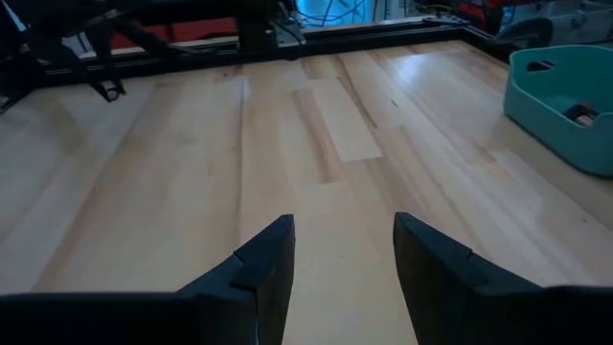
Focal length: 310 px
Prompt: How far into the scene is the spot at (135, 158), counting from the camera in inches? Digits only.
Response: 12.5

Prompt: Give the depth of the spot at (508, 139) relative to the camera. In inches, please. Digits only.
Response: 12.0

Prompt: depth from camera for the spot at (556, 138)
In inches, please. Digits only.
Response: 10.7

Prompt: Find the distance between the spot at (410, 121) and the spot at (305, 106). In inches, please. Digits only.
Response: 4.9

